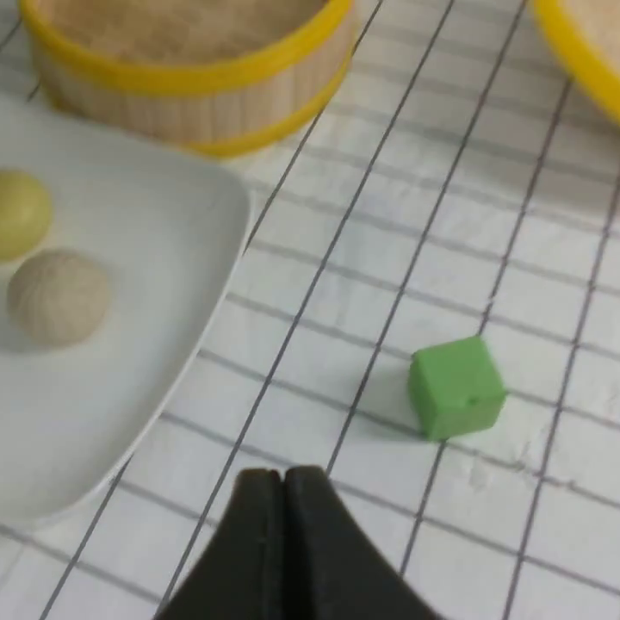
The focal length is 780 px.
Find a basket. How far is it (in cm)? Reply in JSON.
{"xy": [206, 74], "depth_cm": 43.8}
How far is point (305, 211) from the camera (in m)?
0.472
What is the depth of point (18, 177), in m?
0.437
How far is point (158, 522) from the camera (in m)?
0.373
